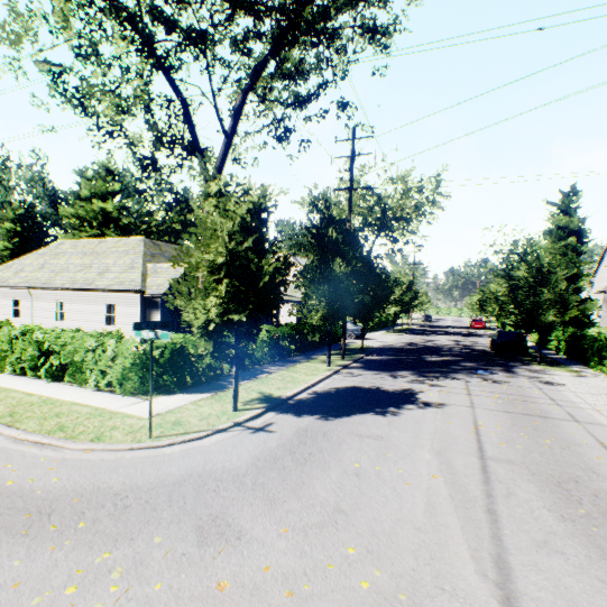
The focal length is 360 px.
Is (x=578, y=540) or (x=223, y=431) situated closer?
(x=578, y=540)

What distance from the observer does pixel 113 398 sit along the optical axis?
33.5ft

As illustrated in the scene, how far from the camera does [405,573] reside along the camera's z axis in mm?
3987

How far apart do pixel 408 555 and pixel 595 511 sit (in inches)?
138

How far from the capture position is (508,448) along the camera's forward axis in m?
7.95

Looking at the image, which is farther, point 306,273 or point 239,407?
point 306,273

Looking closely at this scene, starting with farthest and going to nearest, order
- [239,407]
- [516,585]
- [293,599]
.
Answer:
[239,407] → [516,585] → [293,599]

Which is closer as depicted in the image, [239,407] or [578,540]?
[578,540]

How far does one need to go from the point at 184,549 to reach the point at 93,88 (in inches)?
775

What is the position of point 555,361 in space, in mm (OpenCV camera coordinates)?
(15318, 3615, 21798)

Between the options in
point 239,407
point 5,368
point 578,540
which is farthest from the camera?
point 5,368

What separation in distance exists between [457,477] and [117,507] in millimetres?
5705

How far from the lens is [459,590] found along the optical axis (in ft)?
12.4

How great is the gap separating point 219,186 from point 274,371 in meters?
8.33

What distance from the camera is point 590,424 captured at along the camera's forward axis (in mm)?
9864

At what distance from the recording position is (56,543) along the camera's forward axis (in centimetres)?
422

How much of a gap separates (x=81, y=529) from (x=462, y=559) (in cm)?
489

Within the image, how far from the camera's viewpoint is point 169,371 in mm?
10842

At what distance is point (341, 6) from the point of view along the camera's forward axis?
1803 centimetres

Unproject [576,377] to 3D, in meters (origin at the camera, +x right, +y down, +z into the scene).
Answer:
(12.94, 3.57, 17.02)

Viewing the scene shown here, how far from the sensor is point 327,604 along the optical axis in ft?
11.5

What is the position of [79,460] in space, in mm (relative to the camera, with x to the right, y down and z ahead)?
(-4149, 2920, 6432)

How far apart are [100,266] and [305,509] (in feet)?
87.8
